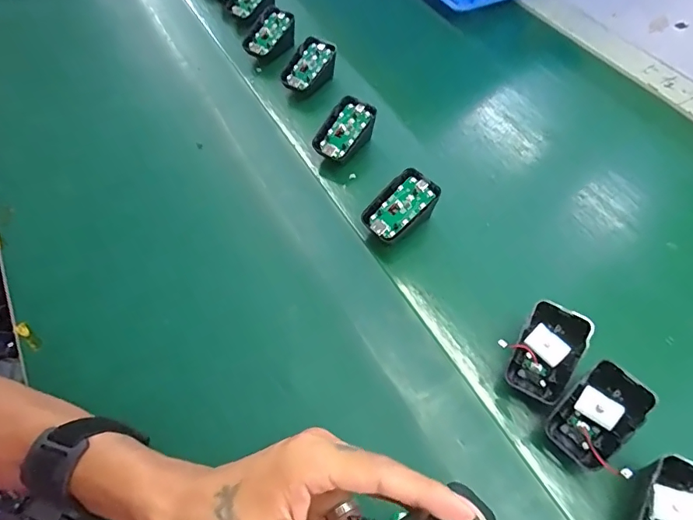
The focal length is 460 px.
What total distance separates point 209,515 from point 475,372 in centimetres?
22.1

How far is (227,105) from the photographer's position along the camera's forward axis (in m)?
0.502

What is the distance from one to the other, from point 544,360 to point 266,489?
23.1 centimetres

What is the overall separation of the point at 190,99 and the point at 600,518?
579 millimetres

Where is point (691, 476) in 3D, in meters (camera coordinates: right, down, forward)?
(0.217, 0.136, 0.288)

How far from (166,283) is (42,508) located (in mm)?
268

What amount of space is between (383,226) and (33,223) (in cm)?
34.3

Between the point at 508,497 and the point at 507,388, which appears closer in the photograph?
the point at 508,497

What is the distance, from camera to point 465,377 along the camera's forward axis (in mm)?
359

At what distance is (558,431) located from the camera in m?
0.327

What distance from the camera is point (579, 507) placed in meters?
0.312

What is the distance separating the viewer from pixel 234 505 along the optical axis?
220 mm

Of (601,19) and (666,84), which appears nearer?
(666,84)

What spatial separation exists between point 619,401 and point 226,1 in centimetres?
66.7

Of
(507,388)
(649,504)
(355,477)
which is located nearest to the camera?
(355,477)

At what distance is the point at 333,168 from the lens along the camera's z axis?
1.605 feet

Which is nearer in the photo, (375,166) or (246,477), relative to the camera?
(246,477)

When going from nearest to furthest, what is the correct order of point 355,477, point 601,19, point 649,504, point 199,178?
point 355,477, point 649,504, point 199,178, point 601,19

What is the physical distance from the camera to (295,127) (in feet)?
1.714

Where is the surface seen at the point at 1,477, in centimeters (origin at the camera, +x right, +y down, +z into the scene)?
(-20.7, 13.0, 27.5)

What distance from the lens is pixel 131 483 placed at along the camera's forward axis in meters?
0.245

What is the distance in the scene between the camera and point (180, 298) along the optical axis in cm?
50.9

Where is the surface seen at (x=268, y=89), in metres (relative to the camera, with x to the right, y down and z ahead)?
(-0.096, -0.211, 0.567)
